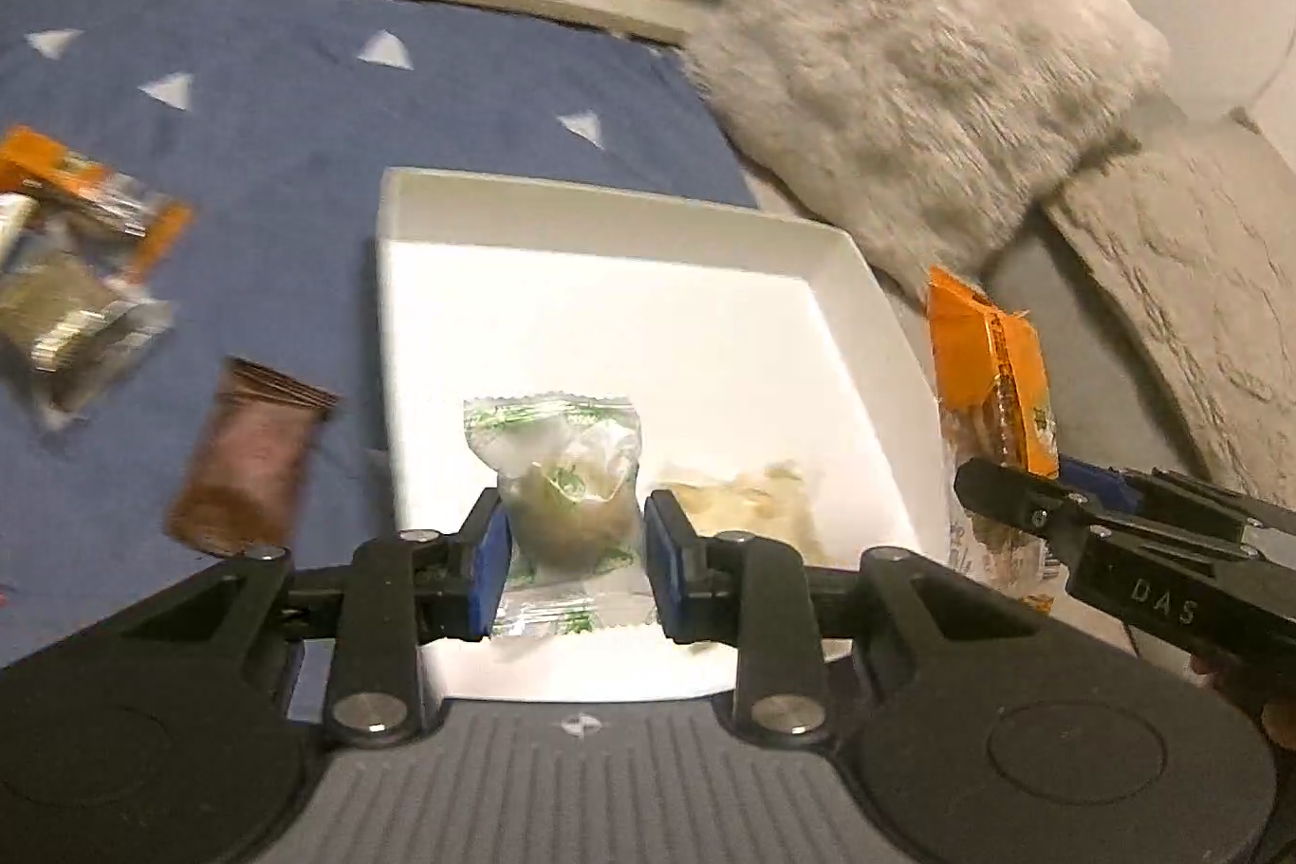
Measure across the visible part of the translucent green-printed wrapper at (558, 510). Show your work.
Real size ≈ 5.3 cm
Opposite edges: (549, 395), (568, 633)
Size in pixels = √((568 - 549)² + (633 - 395)²) = 239 px
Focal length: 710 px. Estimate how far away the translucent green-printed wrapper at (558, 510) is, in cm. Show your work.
Depth = focal length · real size / size in pixels = 710 · 5.3 / 239 = 15.7 cm
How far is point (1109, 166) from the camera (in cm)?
51.1
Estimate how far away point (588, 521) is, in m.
0.14
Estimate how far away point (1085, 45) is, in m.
0.44
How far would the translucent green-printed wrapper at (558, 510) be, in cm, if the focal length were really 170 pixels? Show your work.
Depth = focal length · real size / size in pixels = 170 · 5.3 / 239 = 3.8 cm
